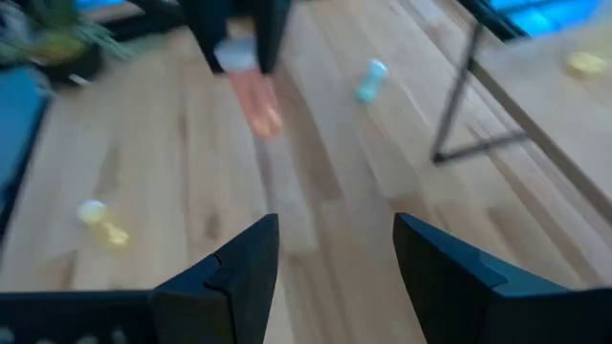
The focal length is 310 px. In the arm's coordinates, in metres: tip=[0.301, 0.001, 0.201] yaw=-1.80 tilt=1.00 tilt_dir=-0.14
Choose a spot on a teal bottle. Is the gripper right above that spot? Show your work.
Teal bottle: pixel (371, 79)
Where the gripper would land: (352, 330)
Offset right in the image ≈ 0.048 m
Offset up in the image ≈ 0.313 m
Image right, in the arm's axes = (cos(yaw), sin(yaw)) = (cos(-1.80), sin(-1.80)) = (-0.227, -0.974)
Image up, in the arm's axes = (-sin(yaw), cos(yaw)) = (0.974, -0.227)
Move = offset right · image right + offset up · image up = 0.048 · (-0.227, -0.974) + 0.313 · (0.974, -0.227) = (0.294, -0.118) m
New position = tip + move = (0.301, 0.001) + (0.294, -0.118) = (0.595, -0.117) m
Distance to move = √(0.294² + (-0.118)²) = 0.317 m
Lined up (within 0.02 m)? 0.317 ≥ 0.02, so no
